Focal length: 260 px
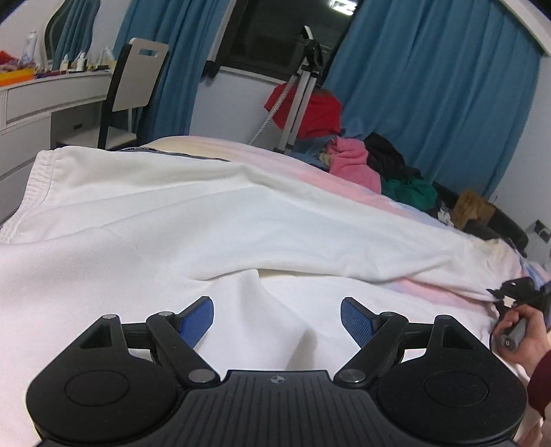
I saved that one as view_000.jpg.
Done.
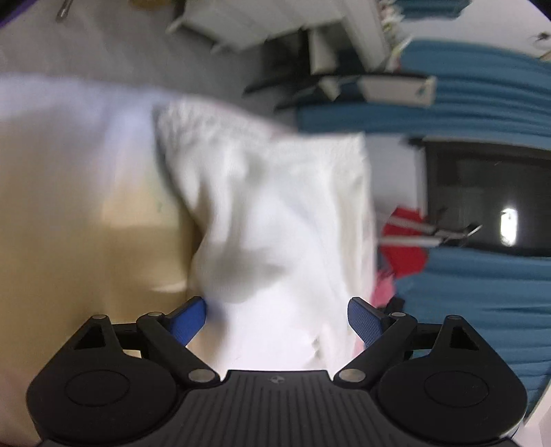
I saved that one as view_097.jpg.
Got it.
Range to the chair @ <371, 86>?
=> The depth is 3.8 ft.
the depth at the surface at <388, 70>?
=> Roughly 3.3 ft.
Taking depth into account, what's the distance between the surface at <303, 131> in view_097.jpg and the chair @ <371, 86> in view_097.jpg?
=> Around 3.1 ft.
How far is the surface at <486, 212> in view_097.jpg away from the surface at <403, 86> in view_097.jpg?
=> Somewhere around 4.3 ft.
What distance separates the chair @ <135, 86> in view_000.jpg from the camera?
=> I'd estimate 3.4 ft.
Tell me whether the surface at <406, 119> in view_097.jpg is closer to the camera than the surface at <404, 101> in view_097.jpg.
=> No.
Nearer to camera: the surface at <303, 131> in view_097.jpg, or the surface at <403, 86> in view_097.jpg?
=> That would be the surface at <403, 86> in view_097.jpg.
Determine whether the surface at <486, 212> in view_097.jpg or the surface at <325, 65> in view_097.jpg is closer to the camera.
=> Closer: the surface at <325, 65> in view_097.jpg
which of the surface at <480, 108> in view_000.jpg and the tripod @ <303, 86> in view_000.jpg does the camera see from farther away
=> It's the surface at <480, 108> in view_000.jpg.
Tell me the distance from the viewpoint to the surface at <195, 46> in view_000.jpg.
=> It's 4.6 ft away.
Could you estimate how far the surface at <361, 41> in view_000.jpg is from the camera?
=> 4.3 ft or so.
